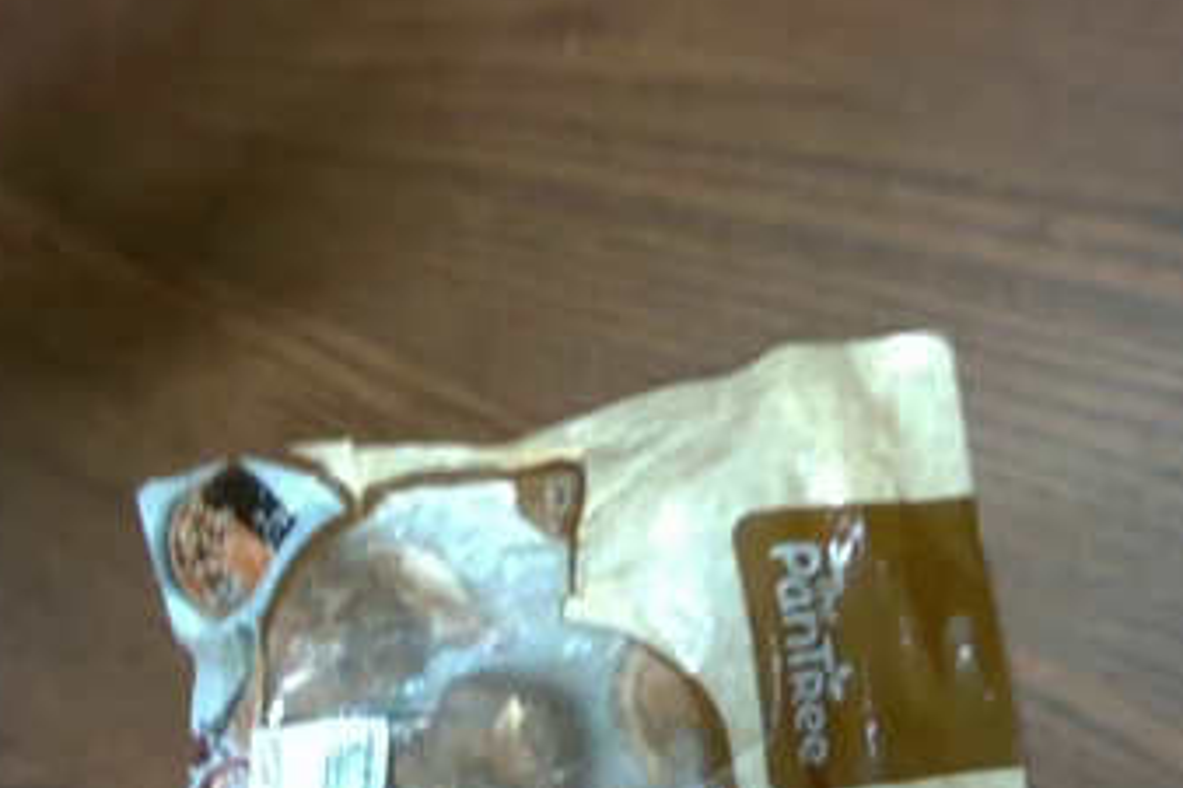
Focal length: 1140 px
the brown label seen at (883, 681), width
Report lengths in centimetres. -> 6.0 centimetres wide.
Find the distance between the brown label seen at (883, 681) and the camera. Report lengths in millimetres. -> That's 284 millimetres.
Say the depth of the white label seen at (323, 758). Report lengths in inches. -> Approximately 11.9 inches.
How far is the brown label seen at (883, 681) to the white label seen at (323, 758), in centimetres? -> Roughly 14.8 centimetres in a straight line.
